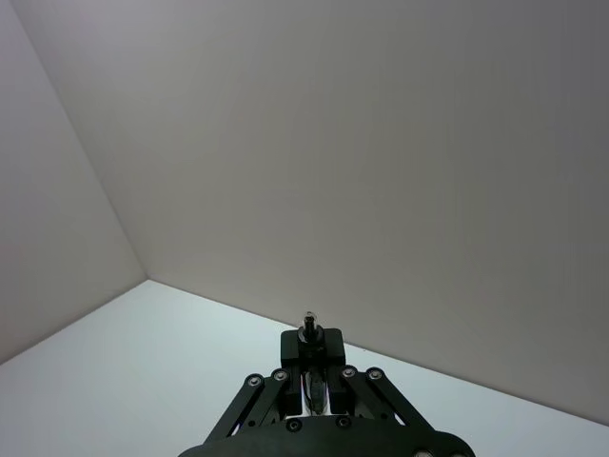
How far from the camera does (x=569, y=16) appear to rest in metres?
0.211

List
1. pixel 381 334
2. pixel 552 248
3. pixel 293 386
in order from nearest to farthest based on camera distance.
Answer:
pixel 293 386 < pixel 552 248 < pixel 381 334

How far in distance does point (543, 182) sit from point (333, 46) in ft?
0.646

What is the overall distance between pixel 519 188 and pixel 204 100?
0.367m

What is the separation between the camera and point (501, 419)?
35.4 centimetres

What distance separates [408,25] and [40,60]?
760 millimetres

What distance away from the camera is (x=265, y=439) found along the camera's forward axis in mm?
106

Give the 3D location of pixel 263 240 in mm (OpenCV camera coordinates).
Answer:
(-56, 16, 531)

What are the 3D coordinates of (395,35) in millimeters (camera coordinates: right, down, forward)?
(69, -145, 279)

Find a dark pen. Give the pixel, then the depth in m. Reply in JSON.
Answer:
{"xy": [309, 336], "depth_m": 0.159}

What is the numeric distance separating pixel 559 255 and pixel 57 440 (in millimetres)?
670

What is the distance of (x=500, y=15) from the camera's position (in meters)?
0.232

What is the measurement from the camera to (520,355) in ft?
1.105

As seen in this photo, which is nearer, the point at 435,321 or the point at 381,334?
the point at 435,321

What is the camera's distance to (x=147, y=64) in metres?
0.506

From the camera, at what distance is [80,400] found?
59.5 centimetres

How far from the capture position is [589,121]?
227 millimetres
